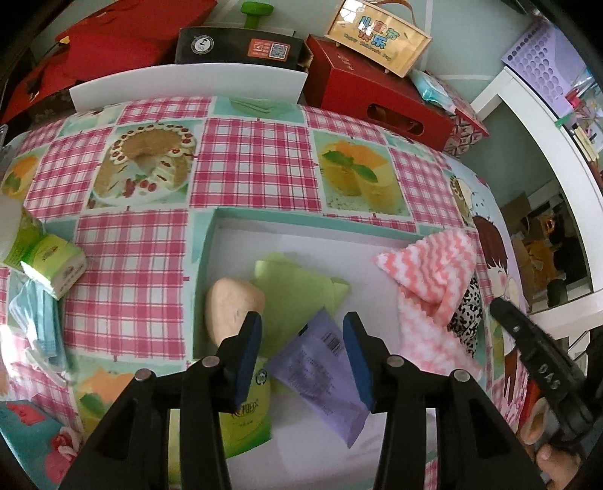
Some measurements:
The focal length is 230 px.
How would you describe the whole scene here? A table covered in a pink plaid cloth with fruit and cake pictures holds a shallow, pale tray with a purple packet, a green packet, cloths and a rounded tan object. Red boxes and bags sit along the back, and a face mask and small boxes or containers are on the left. Black gripper fingers reach in from the bottom, and another black device and someone's fingers are at the right.
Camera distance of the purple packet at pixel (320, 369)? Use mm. about 146 millimeters
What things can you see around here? Tray, packets, cloths, rounded tan object, face mask, boxes, red bags, patterned tablecloth, black grippers
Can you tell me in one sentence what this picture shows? Black gripper fingers reach over a shallow tray holding packets, cloths and a rounded tan object, on a table with a pink checked, fruit-and-cake patterned covering.
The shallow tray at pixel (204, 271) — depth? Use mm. about 148 millimeters
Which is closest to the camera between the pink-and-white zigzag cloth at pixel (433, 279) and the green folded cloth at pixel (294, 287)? the green folded cloth
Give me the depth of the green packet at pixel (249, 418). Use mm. about 113 millimeters
